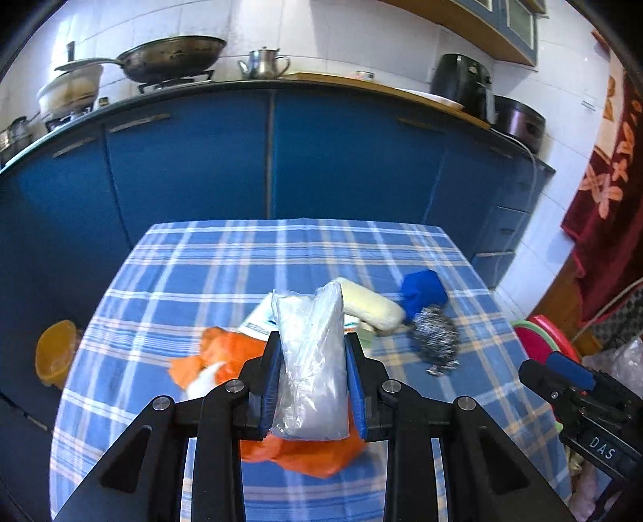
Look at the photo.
Find which of the spot at <248, 320> and the spot at <416, 236> lies farther from the camera.
Answer: The spot at <416, 236>.
How big is the depth gap between the spot at <493, 323> and the spot at <265, 442>?
Answer: 0.157 meters.
Work out how far the spot at <372, 187> is from the camera's viewpoint.
Answer: 0.597 meters.
Say whether the spot at <145, 267> is located less than 0.23 meters from the camera that shot this.
Answer: Nope.
How distant is the spot at <416, 236> from the spot at <343, 402>?
Answer: 0.375 meters.
